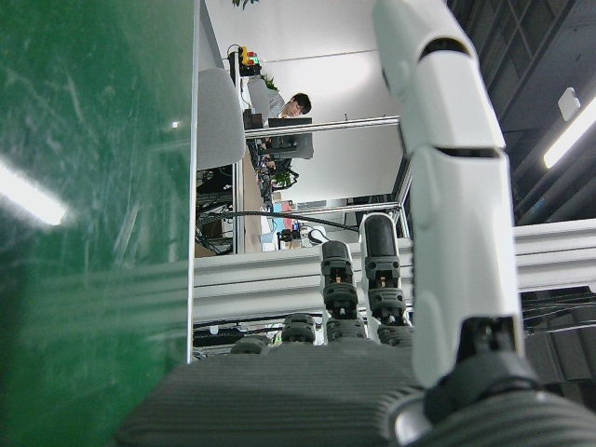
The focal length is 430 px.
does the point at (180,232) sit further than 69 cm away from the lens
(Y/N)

N

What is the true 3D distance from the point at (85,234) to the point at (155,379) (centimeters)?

10.4 cm

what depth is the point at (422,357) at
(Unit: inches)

2.8 in

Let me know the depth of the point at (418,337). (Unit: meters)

0.072 m

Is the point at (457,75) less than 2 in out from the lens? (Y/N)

N

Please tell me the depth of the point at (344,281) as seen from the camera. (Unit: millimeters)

226 mm

